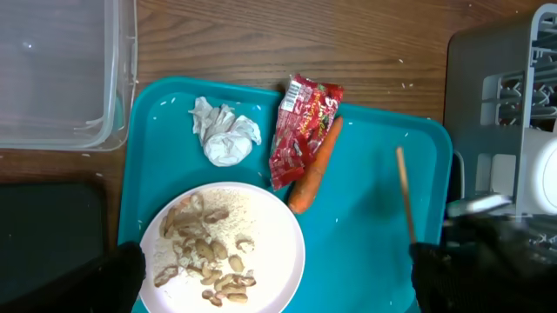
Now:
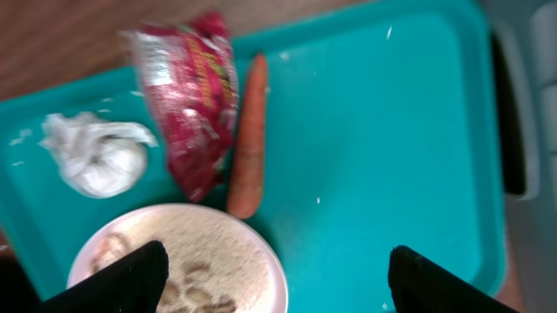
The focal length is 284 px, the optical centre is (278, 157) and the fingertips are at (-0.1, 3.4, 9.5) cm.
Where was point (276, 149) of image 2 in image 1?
[326, 176]
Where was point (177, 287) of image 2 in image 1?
[227, 251]
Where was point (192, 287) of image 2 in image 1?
[236, 254]
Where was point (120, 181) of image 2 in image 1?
[233, 158]
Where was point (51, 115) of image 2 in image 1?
[202, 97]
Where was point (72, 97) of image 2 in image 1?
[219, 92]
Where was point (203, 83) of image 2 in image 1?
[307, 120]
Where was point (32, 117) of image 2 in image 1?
[183, 92]
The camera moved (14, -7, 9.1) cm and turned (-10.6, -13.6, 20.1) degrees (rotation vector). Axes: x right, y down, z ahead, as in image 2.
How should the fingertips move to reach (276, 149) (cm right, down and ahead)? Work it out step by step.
Same point in image 1: (326, 176)
Lens distortion: small
Without the rotation = (326, 176) rotated by (10.6, 13.6, -20.1) degrees = (394, 92)
Parallax in x = 394 − 276 = 118 px
Pixels from centre = 394 − 278 = 116 px
Depth = (focal length × move right − pixels from centre × move ahead) ÷ parallax = (284 × 14 − 116 × 9.1) ÷ 118 = (3976 − 1055.6) ÷ 118 = 2920.4 ÷ 118 = 24.7 cm
Right of the camera = (x − centre x) × depth ÷ focal length = (276 − 278) × 24.7 ÷ 284 = -0.2 cm
Down from the camera = (y − centre y) × depth ÷ focal length = (149 − 157) × 24.7 ÷ 284 = -0.7 cm
From the fingertips = (right, down, depth) − fingertips = (-0.2, -0.7, 24.7) − (-0.1, 3.4, 9.5) = (-0.1, -4.1, 15.2) cm
If I closed now, would that point be between the fingertips? no
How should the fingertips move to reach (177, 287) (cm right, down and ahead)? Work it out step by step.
Same point in image 1: (227, 251)
Lens distortion: small
Without the rotation = (227, 251) rotated by (10.6, 13.6, -20.1) degrees = (319, 196)
Parallax in x = 319 − 177 = 142 px
Pixels from centre = 319 − 278 = 41 px
Depth = (focal length × move right − pixels from centre × move ahead) ÷ parallax = (284 × 14 − 41 × 9.1) ÷ 142 = (3976 − 373.1) ÷ 142 = 3602.9 ÷ 142 = 25.4 cm
Right of the camera ≈ -9.1 cm
Down from the camera ≈ 11.8 cm
From the fingertips = (right, down, depth) − fingertips = (-9.1, 11.8, 25.4) − (-0.1, 3.4, 9.5) = (-9.0, 8.4, 15.9) cm
If I closed now, would that point be between the fingertips? no
